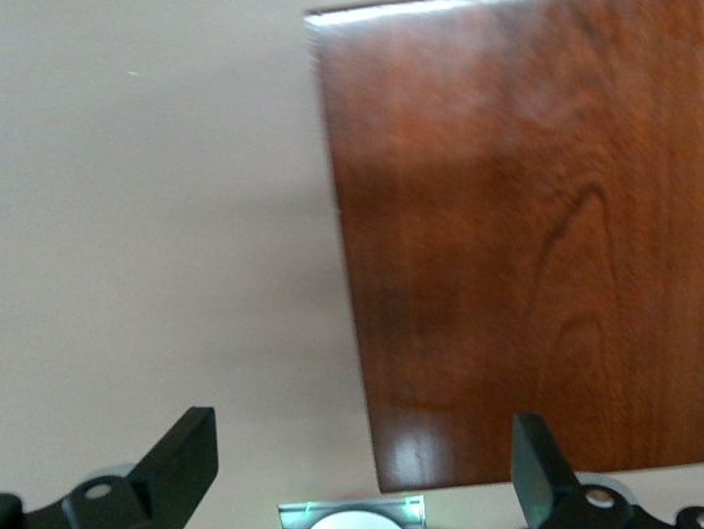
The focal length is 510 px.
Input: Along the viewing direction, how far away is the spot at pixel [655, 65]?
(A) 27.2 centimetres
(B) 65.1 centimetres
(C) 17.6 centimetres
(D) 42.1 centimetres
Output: A
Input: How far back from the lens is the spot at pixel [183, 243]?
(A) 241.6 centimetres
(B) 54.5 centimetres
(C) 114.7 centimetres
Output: B
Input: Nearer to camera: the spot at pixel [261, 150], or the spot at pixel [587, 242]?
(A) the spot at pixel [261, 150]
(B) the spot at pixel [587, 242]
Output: B
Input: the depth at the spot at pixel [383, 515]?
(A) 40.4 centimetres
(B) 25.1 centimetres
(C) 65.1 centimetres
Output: C
